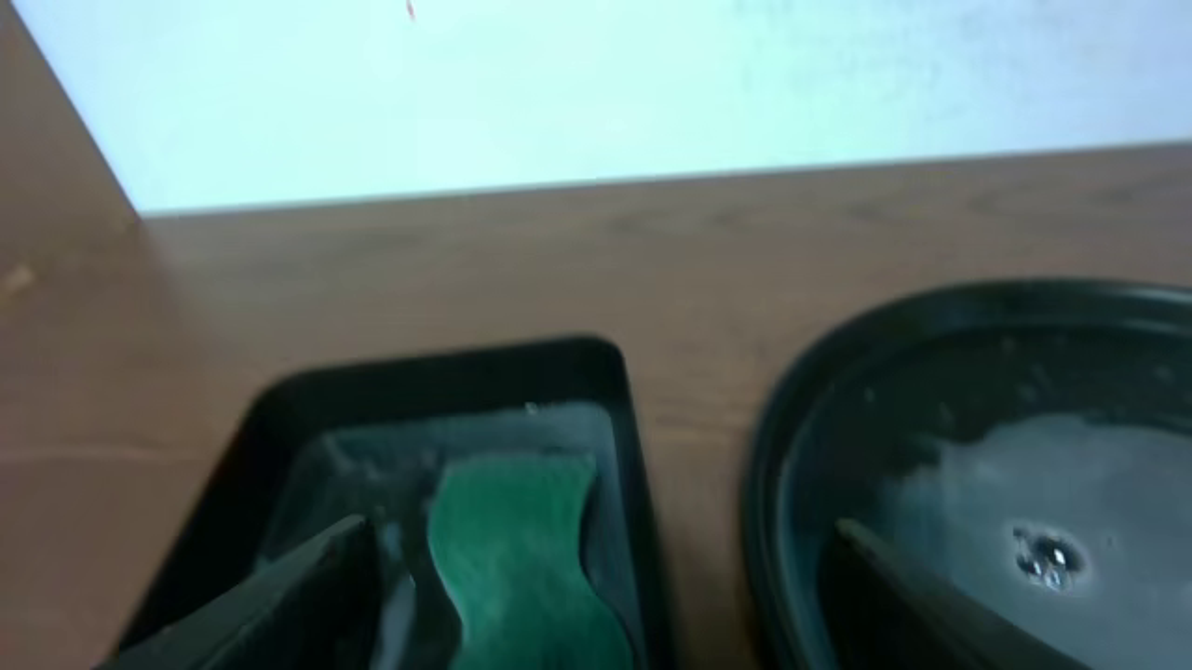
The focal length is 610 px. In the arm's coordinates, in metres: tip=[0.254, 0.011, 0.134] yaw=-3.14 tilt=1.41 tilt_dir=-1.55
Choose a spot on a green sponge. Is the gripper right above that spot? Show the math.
Green sponge: at (507, 512)
Spot straight below the gripper: below the picture
Error right in the picture ≈ -0.047 m
Error up in the picture ≈ 0.098 m
Picture right, in the arm's axes = (cos(yaw), sin(yaw)) = (cos(-3.14), sin(-3.14)) = (-1.000, -0.002)
Picture up, in the arm's axes = (-sin(yaw), cos(yaw)) = (0.002, -1.000)
Move = error right · picture right + error up · picture up = -0.047 · (-1.000, -0.002) + 0.098 · (0.002, -1.000) = (0.047, -0.098) m
New position = tip + move = (0.254, 0.011) + (0.047, -0.098) = (0.301, -0.087) m
Length of the move = √(0.047² + (-0.098)²) = 0.109 m
Lined up (within 0.02 m)? 0.109 ≥ 0.02, so no
